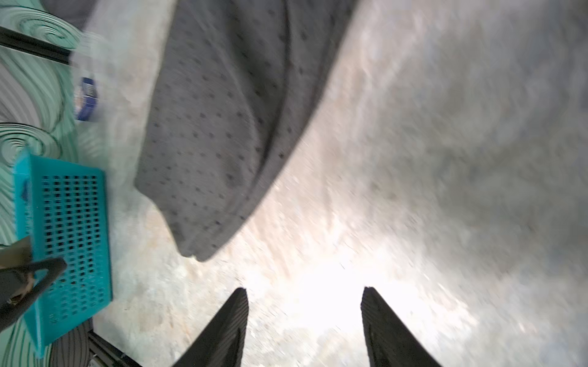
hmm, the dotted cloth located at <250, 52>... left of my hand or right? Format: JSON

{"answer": "left"}

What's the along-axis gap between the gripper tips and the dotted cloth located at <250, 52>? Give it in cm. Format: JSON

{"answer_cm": 16.3}

